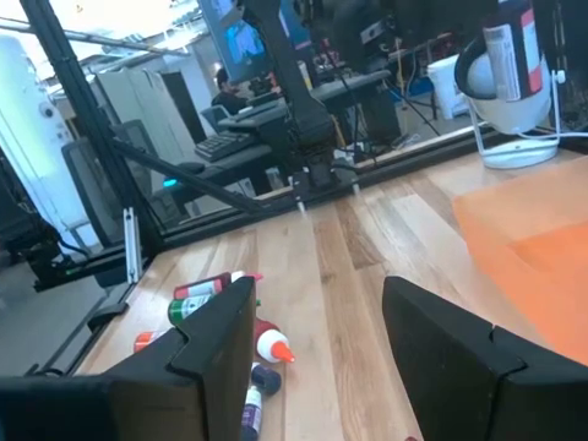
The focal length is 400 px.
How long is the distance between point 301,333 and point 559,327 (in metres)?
0.220

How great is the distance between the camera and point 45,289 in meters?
0.805

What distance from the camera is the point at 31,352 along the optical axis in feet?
8.194

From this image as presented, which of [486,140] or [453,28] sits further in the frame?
[486,140]

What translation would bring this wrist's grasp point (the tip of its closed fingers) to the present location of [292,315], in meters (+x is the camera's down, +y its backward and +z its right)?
(0.085, -0.331, -0.009)

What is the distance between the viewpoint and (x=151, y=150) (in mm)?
2128

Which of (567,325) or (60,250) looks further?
(60,250)

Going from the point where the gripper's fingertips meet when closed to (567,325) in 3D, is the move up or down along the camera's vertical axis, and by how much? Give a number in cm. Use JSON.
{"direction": "down", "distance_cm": 5.9}

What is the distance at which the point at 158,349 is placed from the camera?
0.066 m

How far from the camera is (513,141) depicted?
67.2 cm

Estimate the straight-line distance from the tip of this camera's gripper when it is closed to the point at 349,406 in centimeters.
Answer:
23.2

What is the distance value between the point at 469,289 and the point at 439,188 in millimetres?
286

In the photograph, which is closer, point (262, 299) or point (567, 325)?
point (567, 325)

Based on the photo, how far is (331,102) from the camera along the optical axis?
1190 mm

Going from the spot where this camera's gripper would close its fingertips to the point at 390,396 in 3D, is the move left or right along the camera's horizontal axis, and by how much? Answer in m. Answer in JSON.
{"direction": "right", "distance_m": 0.065}

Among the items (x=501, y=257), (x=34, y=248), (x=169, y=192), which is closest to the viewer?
(x=501, y=257)

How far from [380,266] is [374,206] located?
197 mm

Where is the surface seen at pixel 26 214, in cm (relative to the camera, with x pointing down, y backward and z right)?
(-1.1, -76.2, -52.5)

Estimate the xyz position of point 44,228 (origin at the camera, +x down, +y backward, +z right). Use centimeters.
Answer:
(1.6, -79.9, -51.2)

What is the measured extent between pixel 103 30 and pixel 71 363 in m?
4.657

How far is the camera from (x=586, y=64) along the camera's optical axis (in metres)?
3.361

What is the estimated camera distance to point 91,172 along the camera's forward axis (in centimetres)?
205.0

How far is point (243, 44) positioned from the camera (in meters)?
1.318

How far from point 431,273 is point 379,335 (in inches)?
4.10

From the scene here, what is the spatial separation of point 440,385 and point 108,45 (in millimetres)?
5034

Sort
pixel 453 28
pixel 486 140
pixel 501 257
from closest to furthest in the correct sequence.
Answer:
pixel 453 28, pixel 501 257, pixel 486 140

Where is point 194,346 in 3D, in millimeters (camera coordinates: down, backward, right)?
(21, -67, -17)
